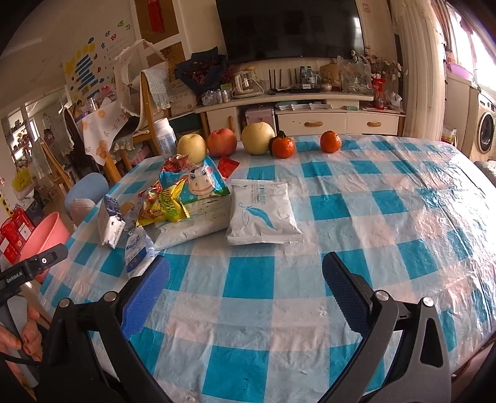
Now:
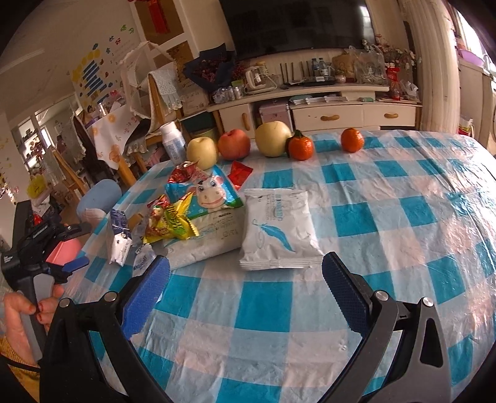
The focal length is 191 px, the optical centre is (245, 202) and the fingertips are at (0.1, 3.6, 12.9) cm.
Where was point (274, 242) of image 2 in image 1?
[258, 220]
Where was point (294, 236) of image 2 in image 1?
[276, 216]
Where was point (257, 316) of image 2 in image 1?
[243, 286]
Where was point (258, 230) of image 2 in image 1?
[243, 211]
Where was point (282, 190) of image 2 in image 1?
[265, 181]
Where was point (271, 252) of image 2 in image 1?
[255, 229]
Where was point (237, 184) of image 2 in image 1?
[224, 176]
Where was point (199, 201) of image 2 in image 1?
[190, 188]
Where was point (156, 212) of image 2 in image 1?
[150, 196]
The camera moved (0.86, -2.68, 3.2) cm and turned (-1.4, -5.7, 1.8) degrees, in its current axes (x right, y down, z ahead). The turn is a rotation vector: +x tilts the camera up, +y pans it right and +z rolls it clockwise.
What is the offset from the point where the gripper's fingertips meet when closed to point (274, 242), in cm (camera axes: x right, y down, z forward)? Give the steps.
In image 1: (258, 220)
Lens distortion: small
Corrected for the turn = (258, 220) rotated by (1.4, 5.7, -1.8) degrees = (278, 215)
Shift in y = 215 - 242 = -27 px
Pixels from centre = 215 - 202 = 13 px
Depth = (focal length * move down - pixels from centre * move ahead) / shift = (191 * (-2.68) - 13 * 3.2) / (-27) = (-511.88 - 41.6) / (-27) = -553.48 / (-27) = 20.5 cm
Right of the camera ≈ 3.3 cm
Down from the camera ≈ 4.4 cm
From the fingertips = (right, down, depth) - fingertips = (3.3, 4.4, 20.5) - (0.1, 3.6, 12.9) = (3.2, 0.8, 7.6) cm
Is that point where the fingertips would close? no
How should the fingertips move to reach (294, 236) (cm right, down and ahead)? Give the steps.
In image 1: (276, 216)
Lens distortion: small
Corrected for the turn = (276, 216) rotated by (1.4, 5.7, -1.8) degrees = (296, 210)
Shift in y = 210 - 236 = -26 px
Pixels from centre = 210 - 202 = 8 px
Depth = (focal length * move down - pixels from centre * move ahead) / shift = (191 * (-2.68) - 8 * 3.2) / (-26) = (-511.88 - 25.6) / (-26) = -537.48 / (-26) = 20.7 cm
Right of the camera ≈ 5.6 cm
Down from the camera ≈ 3.9 cm
From the fingertips = (right, down, depth) - fingertips = (5.6, 3.9, 20.7) - (0.1, 3.6, 12.9) = (5.5, 0.3, 7.8) cm
Is that point where the fingertips would close? no
